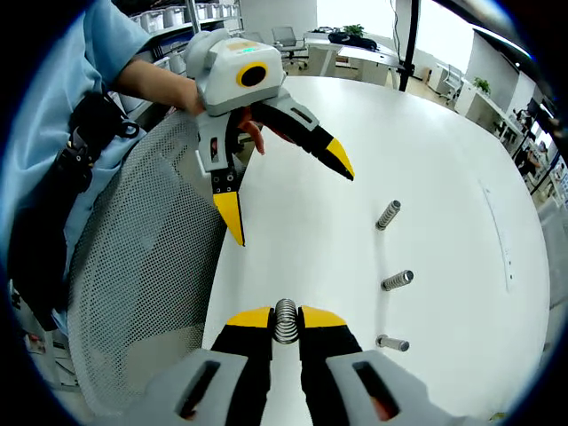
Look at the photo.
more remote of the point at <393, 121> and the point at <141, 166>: the point at <393, 121>
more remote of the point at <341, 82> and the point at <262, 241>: the point at <341, 82>
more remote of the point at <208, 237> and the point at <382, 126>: the point at <382, 126>
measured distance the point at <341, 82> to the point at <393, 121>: 281 millimetres
